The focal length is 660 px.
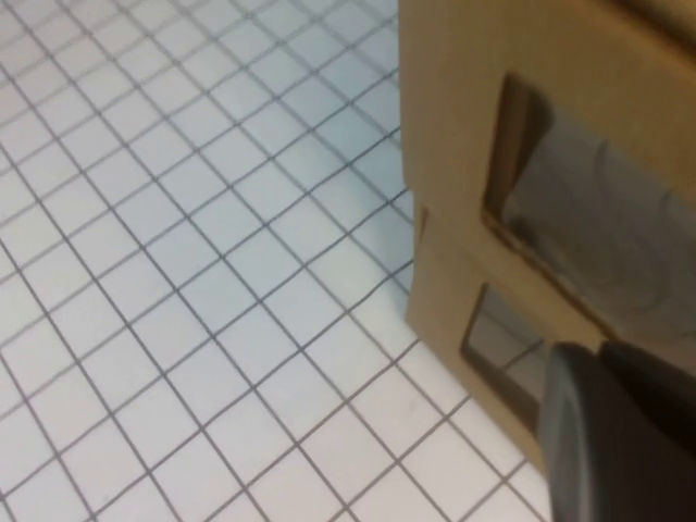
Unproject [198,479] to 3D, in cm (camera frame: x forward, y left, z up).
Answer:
(40.8, 8.7, -13.0)

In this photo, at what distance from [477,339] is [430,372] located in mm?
85

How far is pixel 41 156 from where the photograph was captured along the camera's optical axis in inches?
21.99

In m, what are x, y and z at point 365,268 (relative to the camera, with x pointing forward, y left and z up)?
(0.470, -0.019, 0.000)

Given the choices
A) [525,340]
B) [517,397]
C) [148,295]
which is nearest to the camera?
[525,340]

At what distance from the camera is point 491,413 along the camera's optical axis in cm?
40.4

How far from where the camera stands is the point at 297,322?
454 millimetres

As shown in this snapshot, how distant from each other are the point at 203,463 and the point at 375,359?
12.7cm

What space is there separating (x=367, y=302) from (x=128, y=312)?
171mm

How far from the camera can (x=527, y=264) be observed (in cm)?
25.0

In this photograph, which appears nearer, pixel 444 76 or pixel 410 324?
pixel 444 76

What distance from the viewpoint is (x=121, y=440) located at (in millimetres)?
425

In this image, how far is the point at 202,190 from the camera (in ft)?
1.713

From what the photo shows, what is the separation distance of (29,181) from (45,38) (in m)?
0.177

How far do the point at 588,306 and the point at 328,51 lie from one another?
1.361ft

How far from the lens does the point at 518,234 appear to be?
0.256m

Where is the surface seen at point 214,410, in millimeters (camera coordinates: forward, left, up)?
(429, 81, -93)

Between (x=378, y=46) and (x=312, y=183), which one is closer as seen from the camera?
(x=312, y=183)

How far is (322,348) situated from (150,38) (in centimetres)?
36.4

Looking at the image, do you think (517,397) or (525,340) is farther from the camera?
(517,397)

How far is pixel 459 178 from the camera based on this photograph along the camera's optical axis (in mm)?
250

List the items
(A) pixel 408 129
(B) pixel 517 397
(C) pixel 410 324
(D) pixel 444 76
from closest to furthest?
(D) pixel 444 76, (A) pixel 408 129, (B) pixel 517 397, (C) pixel 410 324

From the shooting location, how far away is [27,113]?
0.587 meters
